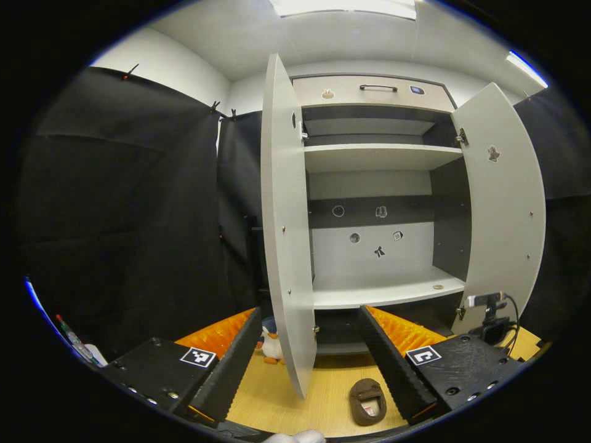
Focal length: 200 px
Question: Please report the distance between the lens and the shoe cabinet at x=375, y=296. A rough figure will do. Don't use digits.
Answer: forty-eight centimetres

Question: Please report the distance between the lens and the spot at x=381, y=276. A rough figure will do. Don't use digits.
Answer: sixty-five centimetres

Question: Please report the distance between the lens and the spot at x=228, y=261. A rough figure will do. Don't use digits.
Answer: ninety-eight centimetres

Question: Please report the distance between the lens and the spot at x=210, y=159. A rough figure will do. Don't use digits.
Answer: eighty-seven centimetres

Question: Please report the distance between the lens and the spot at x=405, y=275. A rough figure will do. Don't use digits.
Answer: sixty-one centimetres

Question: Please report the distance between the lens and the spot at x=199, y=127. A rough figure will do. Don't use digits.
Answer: seventy-seven centimetres

